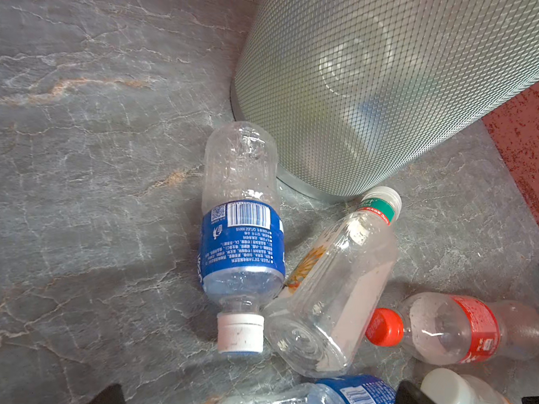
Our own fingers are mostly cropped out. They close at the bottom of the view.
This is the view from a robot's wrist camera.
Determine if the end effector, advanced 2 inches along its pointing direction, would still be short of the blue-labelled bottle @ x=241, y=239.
yes

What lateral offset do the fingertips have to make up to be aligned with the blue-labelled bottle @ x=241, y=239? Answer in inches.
left 0.4 inches

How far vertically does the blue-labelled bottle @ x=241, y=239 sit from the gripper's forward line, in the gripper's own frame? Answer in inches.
up 0.4 inches

